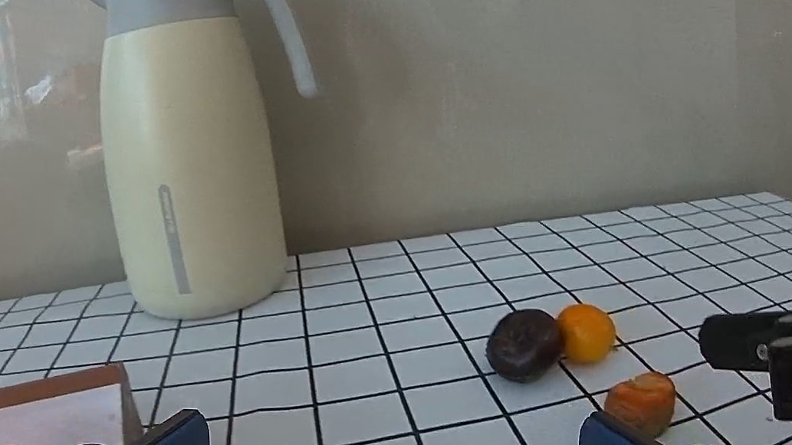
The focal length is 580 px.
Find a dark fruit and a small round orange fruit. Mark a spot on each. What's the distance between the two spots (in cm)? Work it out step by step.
Dark fruit: at (525, 341), depth ≈ 30.3 cm
Small round orange fruit: at (589, 335), depth ≈ 30.8 cm
Gap in the image plane ≈ 3.9 cm
Depth gap = 30.8 - 30.3 = 0.5 cm
Distance = sqrt(gap in the image plane^2 + depth gap^2) = sqrt(3.9^2 + 0.5^2) = 3.9 cm
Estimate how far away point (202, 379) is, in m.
0.341
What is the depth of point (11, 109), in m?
0.454
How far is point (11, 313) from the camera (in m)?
0.449
